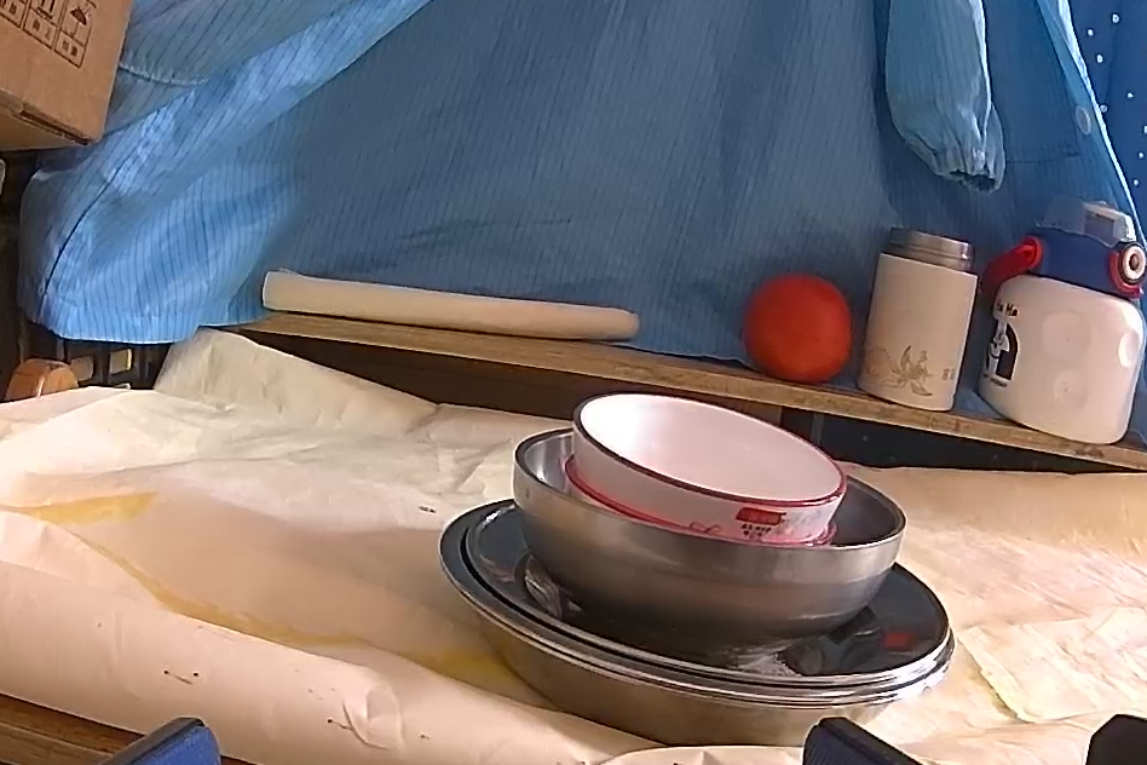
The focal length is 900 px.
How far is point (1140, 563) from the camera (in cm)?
46.7
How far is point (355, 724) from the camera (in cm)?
19.2
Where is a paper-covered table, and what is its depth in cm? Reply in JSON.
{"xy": [138, 546], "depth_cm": 27.3}
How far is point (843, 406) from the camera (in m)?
0.52
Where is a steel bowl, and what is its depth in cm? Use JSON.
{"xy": [707, 564], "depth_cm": 23.4}
